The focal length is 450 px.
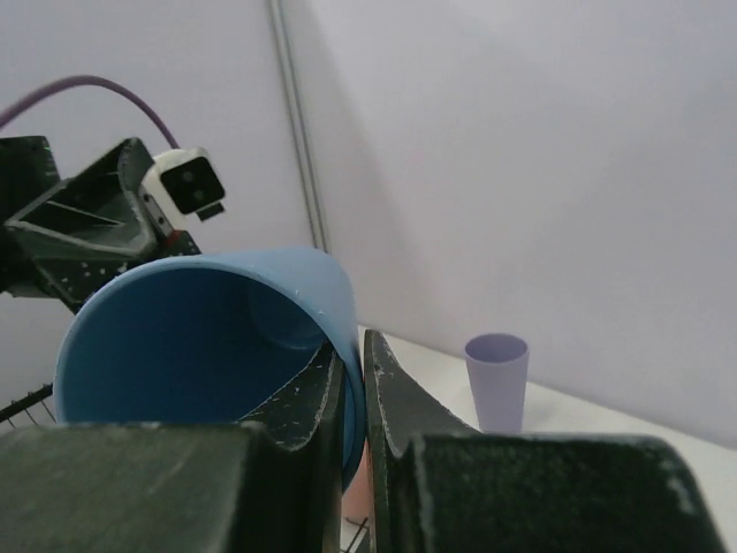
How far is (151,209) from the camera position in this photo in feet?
1.078

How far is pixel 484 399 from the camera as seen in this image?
2.009 ft

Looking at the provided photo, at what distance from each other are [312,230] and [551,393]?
0.594 metres

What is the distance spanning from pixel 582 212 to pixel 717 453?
33.9 centimetres

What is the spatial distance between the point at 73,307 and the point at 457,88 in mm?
589

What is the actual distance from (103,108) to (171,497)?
848 mm

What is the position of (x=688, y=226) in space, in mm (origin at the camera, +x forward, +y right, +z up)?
(513, 368, 62)

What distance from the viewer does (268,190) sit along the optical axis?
93.7 cm

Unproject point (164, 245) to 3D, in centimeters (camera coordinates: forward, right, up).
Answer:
(33.7, -15.3, 2.6)

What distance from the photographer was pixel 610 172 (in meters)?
0.555

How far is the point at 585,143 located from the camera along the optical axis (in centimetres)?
56.6

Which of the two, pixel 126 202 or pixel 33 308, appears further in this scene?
pixel 33 308

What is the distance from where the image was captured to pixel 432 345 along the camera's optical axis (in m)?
0.892

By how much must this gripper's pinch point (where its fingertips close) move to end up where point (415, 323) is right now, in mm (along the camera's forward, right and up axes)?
(760, 98, -66)

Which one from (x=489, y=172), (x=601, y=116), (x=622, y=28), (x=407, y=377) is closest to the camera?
(x=407, y=377)

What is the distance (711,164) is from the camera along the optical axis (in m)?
0.480

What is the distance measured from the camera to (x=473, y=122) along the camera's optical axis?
67.0 centimetres

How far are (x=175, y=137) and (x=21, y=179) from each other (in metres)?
0.531

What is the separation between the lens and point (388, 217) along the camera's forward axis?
2.836 feet

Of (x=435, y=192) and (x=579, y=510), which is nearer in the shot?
(x=579, y=510)

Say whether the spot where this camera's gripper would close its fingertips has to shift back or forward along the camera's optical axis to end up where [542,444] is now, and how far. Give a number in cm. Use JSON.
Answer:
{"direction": "back", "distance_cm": 11.5}

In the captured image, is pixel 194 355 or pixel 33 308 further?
pixel 33 308

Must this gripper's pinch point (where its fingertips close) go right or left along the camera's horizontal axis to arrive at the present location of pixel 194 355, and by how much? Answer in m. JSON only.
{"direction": "left", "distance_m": 0.064}

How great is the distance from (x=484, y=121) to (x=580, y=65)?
149mm

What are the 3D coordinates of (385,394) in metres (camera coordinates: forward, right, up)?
(0.093, 0.003, -0.023)

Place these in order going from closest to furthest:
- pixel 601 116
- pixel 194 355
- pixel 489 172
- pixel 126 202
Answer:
pixel 194 355 → pixel 126 202 → pixel 601 116 → pixel 489 172

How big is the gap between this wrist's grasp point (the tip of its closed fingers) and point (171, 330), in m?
0.069
